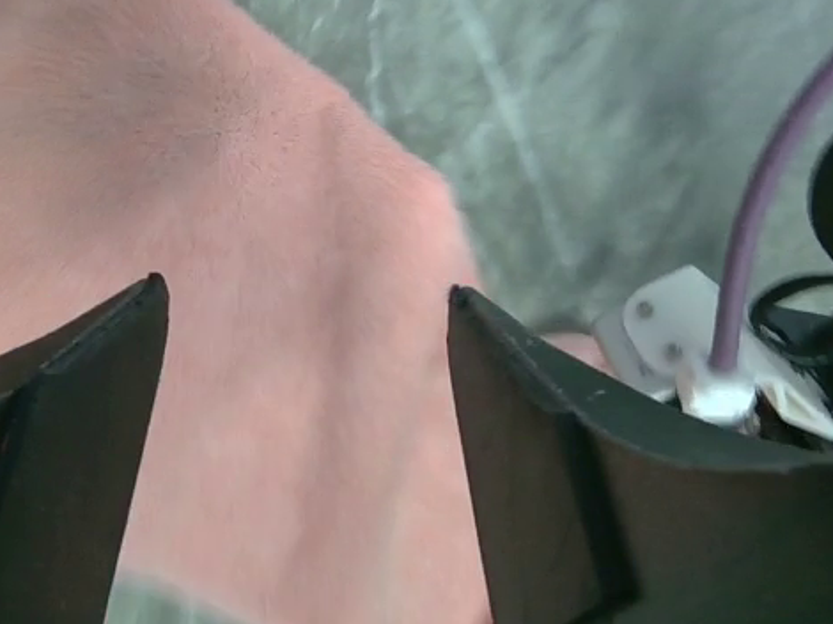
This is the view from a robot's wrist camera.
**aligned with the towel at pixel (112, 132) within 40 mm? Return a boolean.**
False

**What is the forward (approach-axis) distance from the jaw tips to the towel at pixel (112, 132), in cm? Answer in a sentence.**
Depth-wise, along the approach, the towel at pixel (112, 132) lies in front of the fingers by 8.4 cm.

